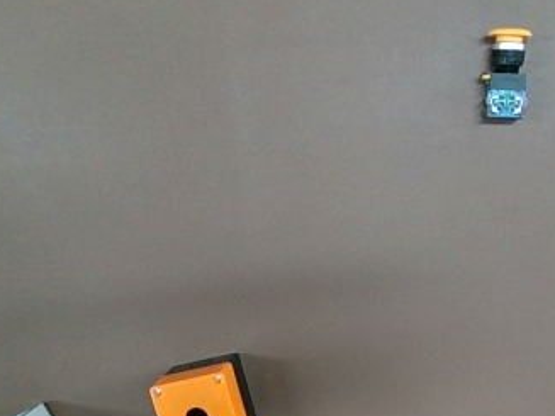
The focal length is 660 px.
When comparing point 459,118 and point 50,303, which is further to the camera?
point 50,303

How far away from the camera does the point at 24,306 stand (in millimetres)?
700

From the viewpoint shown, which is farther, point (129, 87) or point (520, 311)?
point (129, 87)

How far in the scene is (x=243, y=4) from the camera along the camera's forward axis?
25.02 inches

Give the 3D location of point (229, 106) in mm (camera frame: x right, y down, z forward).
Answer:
(-42, -94, 646)

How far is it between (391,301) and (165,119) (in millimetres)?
276

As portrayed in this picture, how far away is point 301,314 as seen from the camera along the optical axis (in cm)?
65.0

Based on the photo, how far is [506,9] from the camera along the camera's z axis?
1.937 feet

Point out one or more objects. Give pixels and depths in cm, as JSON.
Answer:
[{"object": "orange holed cube", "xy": [201, 410], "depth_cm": 62.3}]

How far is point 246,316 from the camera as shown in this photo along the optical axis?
66.0 cm

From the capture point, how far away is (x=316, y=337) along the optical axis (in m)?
0.649

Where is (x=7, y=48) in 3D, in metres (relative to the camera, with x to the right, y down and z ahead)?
(-0.247, -0.146, 0.680)

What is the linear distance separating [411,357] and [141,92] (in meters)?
0.362

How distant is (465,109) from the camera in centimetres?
60.4

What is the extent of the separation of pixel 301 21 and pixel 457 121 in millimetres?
170

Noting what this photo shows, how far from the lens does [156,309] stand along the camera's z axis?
2.218 feet

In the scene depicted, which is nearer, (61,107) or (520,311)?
(520,311)

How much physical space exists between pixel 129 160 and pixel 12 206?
0.127 metres
